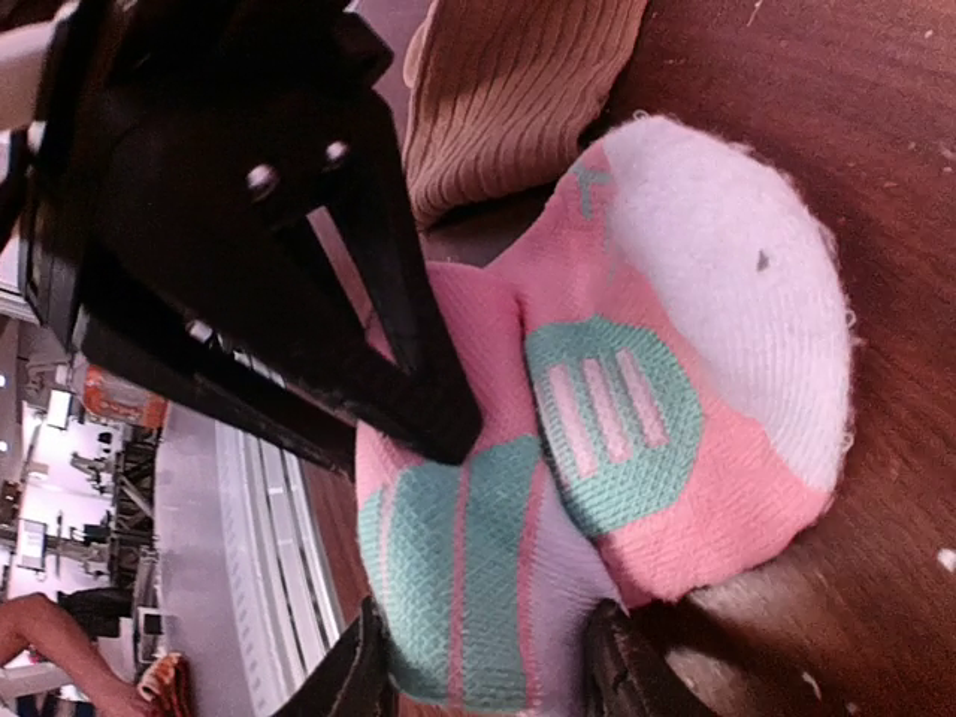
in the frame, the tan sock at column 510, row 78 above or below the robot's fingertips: above
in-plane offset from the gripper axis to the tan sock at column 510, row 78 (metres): right 0.005, up 0.108
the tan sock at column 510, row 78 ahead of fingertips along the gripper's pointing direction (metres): 0.094
